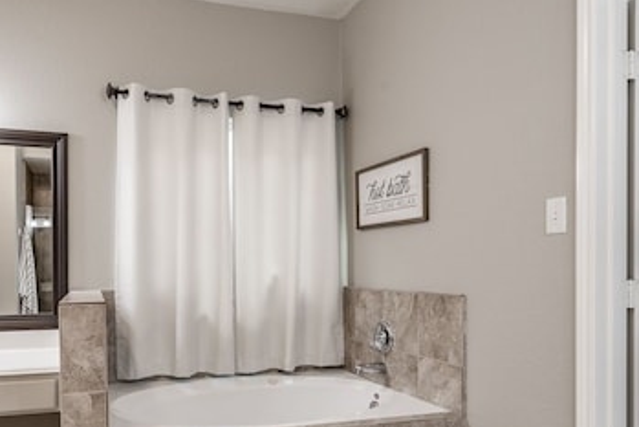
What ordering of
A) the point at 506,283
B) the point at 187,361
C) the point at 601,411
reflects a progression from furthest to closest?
the point at 187,361
the point at 506,283
the point at 601,411

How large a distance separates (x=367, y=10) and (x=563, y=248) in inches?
70.5

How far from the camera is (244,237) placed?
9.28ft

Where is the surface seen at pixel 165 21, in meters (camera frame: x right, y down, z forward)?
(-0.85, -1.04, 2.86)

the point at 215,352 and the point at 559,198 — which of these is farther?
the point at 215,352

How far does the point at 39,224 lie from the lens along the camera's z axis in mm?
2474

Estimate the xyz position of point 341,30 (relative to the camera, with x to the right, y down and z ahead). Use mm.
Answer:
(109, -1087, 3294)

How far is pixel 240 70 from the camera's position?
302cm

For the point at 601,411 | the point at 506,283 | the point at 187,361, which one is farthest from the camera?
the point at 187,361

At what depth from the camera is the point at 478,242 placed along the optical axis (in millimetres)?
2167

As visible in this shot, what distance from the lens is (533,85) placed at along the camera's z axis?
198 cm

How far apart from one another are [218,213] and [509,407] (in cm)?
162

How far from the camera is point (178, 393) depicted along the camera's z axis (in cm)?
244

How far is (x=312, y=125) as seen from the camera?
3.03m

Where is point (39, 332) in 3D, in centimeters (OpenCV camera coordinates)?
(-142, 60, 244)

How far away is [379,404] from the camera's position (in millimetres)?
2373

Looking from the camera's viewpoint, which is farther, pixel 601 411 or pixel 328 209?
pixel 328 209

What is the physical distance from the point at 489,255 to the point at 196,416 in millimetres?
1541

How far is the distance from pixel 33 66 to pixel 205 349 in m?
1.69

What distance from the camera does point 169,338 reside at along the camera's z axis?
2606 mm

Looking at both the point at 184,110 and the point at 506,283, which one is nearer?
the point at 506,283

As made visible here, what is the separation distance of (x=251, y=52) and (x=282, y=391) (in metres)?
1.90

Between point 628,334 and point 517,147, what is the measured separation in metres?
0.72
